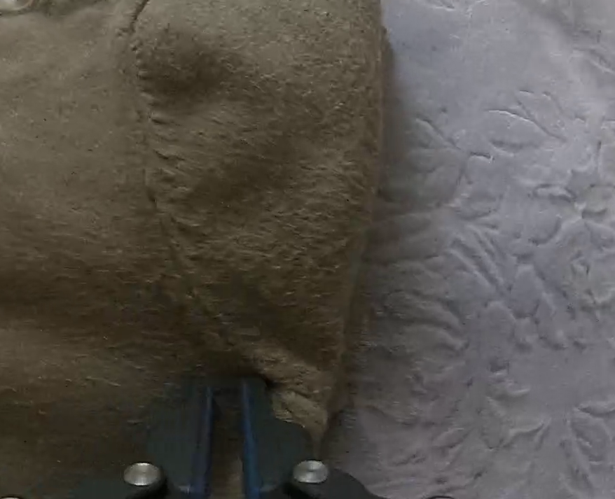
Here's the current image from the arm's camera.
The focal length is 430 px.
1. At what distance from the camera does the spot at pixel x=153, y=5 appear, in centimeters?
approx. 15.7 cm
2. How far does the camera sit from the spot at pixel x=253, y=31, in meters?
approx. 0.150 m
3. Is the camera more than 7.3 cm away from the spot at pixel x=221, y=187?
yep
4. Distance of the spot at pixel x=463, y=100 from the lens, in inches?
approx. 6.8 in
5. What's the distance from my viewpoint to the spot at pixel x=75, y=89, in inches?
approx. 6.1 in
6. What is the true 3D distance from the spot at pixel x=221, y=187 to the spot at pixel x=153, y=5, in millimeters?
approx. 95 mm
